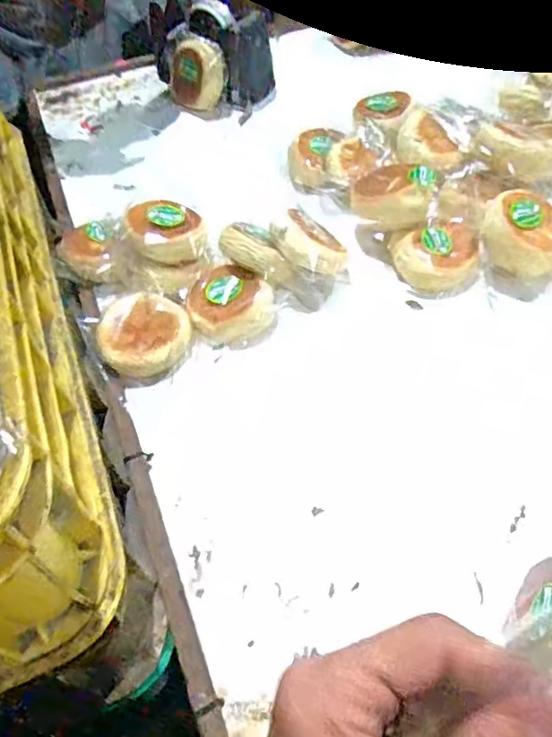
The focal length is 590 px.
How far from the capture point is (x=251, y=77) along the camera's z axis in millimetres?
851

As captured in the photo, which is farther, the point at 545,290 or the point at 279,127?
the point at 279,127

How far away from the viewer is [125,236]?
0.611 m

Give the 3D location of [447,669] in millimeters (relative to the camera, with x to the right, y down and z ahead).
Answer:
(49, 86, 168)

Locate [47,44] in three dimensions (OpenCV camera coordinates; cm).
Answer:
(-37.2, -52.6, 95.7)

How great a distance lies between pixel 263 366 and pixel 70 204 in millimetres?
360

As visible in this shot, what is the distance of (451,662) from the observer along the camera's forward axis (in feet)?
0.554

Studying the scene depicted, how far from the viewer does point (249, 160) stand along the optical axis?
76.8 cm

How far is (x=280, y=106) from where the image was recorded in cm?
86.0

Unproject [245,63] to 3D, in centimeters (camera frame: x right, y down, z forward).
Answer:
(-4.4, -43.4, 83.9)

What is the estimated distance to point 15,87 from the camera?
0.962 metres

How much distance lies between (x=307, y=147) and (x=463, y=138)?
184 millimetres

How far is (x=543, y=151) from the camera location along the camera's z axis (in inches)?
25.69

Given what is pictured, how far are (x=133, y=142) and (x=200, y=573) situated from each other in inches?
24.64

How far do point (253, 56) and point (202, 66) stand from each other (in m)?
0.073

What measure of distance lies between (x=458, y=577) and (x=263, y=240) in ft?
1.206

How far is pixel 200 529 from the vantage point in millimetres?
495

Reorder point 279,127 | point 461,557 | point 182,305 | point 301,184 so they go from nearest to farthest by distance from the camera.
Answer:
1. point 461,557
2. point 182,305
3. point 301,184
4. point 279,127

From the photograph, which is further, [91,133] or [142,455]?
[91,133]

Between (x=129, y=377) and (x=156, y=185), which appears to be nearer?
(x=129, y=377)

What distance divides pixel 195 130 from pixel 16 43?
345mm

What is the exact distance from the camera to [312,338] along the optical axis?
606mm

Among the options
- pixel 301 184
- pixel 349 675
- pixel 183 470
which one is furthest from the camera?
pixel 301 184
